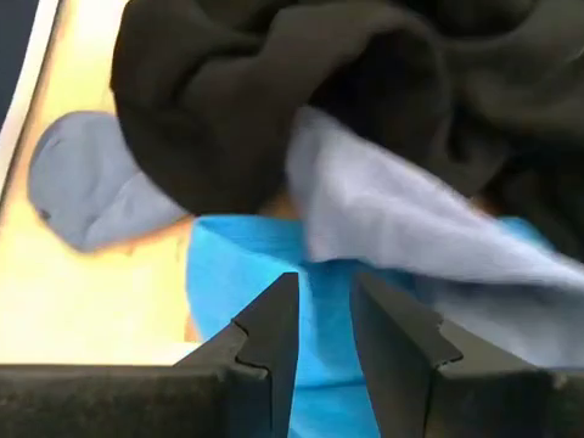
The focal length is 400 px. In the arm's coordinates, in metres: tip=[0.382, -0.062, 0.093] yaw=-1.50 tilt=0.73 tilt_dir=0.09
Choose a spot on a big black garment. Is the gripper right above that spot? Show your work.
Big black garment: pixel (514, 91)
Spot straight below the gripper: (321, 313)
Gap right in the picture ≈ 0.069 m
Gap up in the picture ≈ 0.073 m
Picture right, in the arm's axes = (cos(yaw), sin(yaw)) = (cos(-1.50), sin(-1.50)) = (0.071, -0.997)
Picture up, in the arm's axes = (-sin(yaw), cos(yaw)) = (0.997, 0.071)
Move = gap right × picture right + gap up × picture up = 0.069 × (0.071, -0.997) + 0.073 × (0.997, 0.071) = (0.078, -0.064) m
Target = tip + move = (0.382, -0.062) + (0.078, -0.064) = (0.460, -0.126) m
Length of the move = √(0.078² + (-0.064)²) = 0.101 m
Lined up (within 0.02 m)? 0.101 ≥ 0.02, so no
